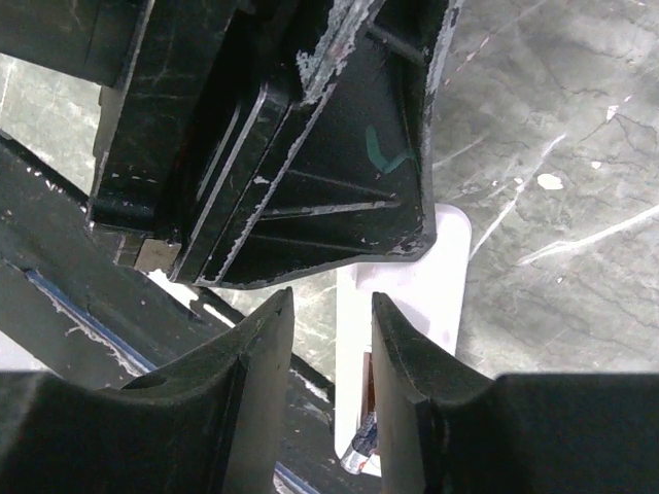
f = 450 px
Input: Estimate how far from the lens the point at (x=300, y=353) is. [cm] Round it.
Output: 22 centimetres.
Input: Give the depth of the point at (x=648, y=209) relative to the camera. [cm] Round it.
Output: Depth: 15 centimetres.
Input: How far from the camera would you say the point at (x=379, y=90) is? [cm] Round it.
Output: I'd estimate 9 centimetres.
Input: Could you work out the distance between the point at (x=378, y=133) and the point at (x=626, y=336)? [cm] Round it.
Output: Best guess: 13 centimetres.
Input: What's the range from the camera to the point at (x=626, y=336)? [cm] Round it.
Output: It's 16 centimetres away.
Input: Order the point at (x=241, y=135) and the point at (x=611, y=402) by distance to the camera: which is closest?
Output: Should be the point at (x=611, y=402).
